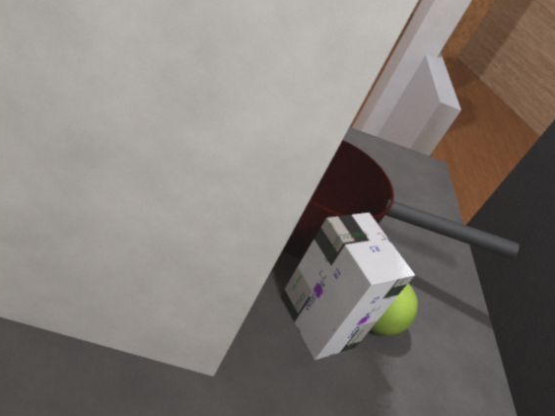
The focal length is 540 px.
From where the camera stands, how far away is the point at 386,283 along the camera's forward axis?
1.745 feet

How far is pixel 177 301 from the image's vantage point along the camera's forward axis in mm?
474

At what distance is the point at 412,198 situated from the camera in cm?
91.3

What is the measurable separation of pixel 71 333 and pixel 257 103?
12.65 inches

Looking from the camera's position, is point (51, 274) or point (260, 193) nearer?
point (260, 193)

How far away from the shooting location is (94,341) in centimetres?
52.6

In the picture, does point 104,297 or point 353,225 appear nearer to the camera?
point 104,297

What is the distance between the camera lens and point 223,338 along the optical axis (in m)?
0.504

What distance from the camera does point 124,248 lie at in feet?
1.431

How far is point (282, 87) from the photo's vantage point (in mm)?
330

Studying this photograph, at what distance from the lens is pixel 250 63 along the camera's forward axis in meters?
0.322

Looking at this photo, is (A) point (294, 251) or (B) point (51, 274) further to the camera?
(A) point (294, 251)

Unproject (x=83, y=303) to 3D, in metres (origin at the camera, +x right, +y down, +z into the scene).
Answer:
(-0.176, 0.086, 0.487)

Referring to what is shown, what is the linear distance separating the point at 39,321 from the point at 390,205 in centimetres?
43.6

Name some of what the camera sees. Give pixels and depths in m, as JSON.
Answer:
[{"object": "box", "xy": [344, 284], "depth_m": 0.550}]

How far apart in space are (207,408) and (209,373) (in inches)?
1.41

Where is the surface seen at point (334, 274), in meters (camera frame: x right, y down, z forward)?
(0.060, 0.069, 0.562)

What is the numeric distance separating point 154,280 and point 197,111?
17.5 centimetres
